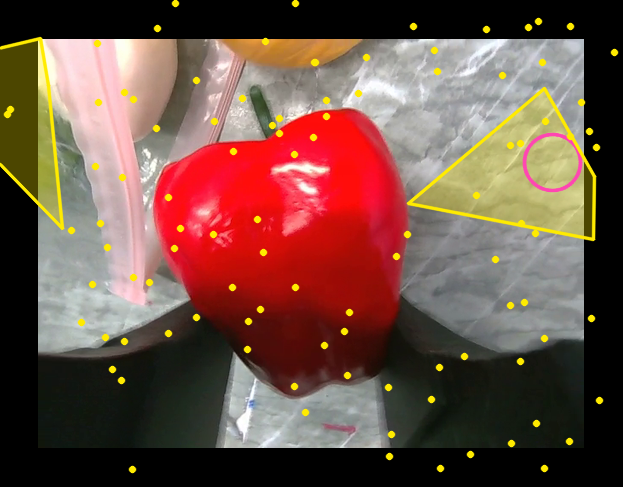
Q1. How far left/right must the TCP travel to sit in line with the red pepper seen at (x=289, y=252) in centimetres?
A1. 0.1 cm left

